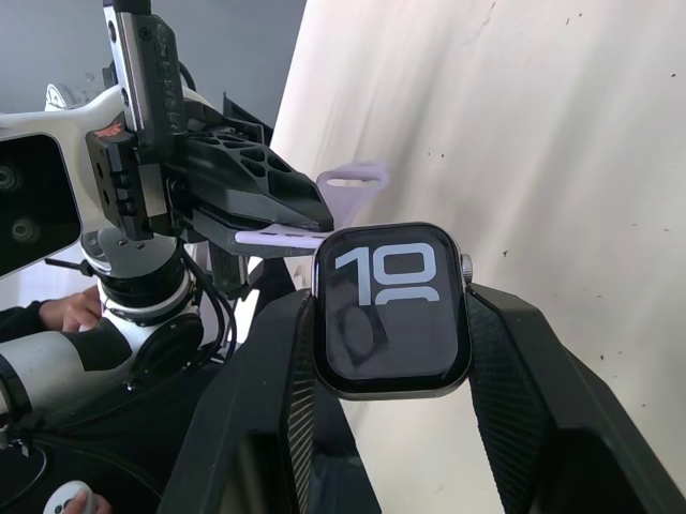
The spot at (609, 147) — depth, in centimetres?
13.1 centimetres
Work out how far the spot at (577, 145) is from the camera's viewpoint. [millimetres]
142 millimetres
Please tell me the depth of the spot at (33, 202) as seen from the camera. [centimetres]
14.4 centimetres
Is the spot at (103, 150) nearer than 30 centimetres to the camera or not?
yes
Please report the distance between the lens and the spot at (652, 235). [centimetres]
11.5 centimetres
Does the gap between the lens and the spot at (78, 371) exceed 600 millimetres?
no
